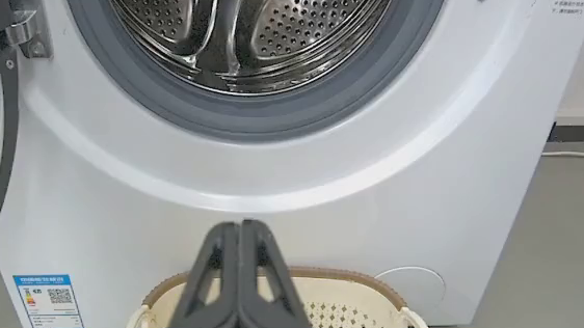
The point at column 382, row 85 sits 20 inches from the camera.
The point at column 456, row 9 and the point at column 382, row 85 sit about 4 inches from each other.
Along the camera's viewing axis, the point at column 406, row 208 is 23 inches out.
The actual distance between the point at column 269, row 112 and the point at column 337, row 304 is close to 10 inches.
